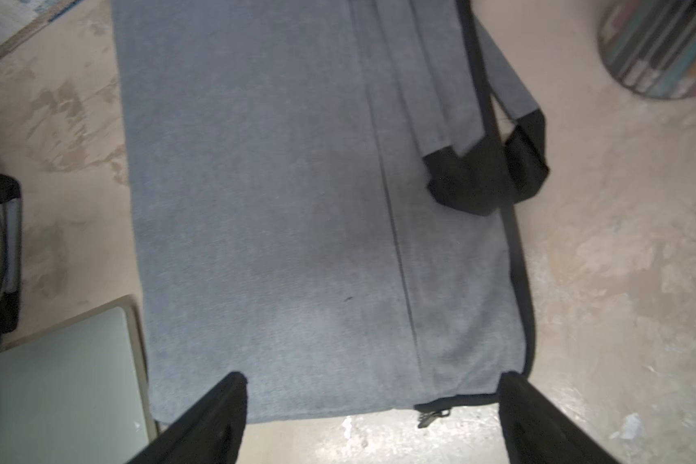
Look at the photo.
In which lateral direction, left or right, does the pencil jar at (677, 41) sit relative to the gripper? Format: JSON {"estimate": "right"}
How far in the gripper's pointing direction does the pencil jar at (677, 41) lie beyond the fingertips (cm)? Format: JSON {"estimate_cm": 11.1}
